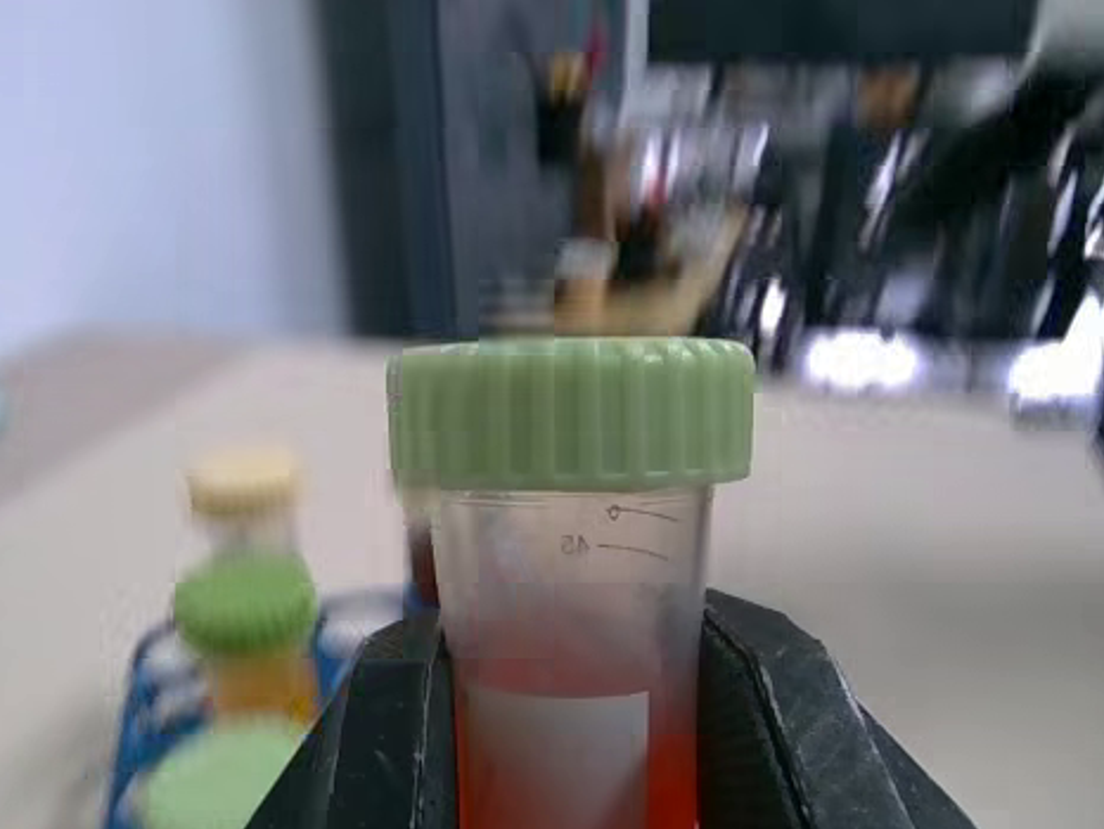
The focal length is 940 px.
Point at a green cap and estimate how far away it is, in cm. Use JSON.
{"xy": [591, 415], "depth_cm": 7.4}
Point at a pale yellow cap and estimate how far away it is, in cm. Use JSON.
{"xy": [254, 479], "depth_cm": 27.4}
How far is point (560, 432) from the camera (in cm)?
7.4
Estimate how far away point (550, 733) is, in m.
0.082
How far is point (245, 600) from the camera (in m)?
0.219
